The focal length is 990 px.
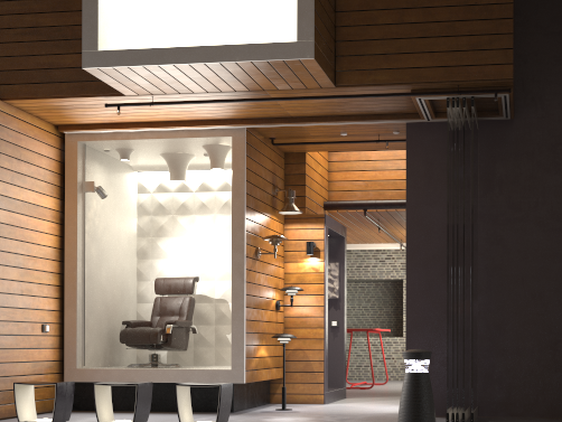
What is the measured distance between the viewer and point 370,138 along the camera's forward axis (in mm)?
11348

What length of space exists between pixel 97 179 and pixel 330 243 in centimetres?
336

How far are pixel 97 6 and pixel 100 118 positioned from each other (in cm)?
201

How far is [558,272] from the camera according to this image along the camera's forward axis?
32.3 ft

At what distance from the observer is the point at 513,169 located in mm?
10084

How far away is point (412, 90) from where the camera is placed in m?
9.18

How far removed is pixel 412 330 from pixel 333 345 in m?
3.19

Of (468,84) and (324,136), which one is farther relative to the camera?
(324,136)

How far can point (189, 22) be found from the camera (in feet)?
34.3

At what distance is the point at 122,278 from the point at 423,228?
391 centimetres

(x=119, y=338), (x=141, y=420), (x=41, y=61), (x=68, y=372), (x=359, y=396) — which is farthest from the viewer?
(x=359, y=396)

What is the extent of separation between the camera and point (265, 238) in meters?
11.0

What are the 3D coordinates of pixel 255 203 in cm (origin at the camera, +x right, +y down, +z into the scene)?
(-27, -8, 1099)

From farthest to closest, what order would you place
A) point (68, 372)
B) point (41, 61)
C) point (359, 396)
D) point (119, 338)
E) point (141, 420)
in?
point (359, 396) → point (119, 338) → point (68, 372) → point (41, 61) → point (141, 420)

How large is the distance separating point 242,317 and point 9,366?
235cm

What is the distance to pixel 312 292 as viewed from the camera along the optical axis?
1203 cm

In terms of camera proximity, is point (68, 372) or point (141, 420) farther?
point (68, 372)

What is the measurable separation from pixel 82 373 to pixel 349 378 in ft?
31.7

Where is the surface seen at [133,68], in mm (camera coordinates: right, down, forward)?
(-1229, -1180, 8733)

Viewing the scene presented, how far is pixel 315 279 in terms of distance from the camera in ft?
39.5

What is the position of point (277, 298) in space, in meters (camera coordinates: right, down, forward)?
(-0.05, 1.03, 11.77)

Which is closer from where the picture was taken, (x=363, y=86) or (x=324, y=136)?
(x=363, y=86)

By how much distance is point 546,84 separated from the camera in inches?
398
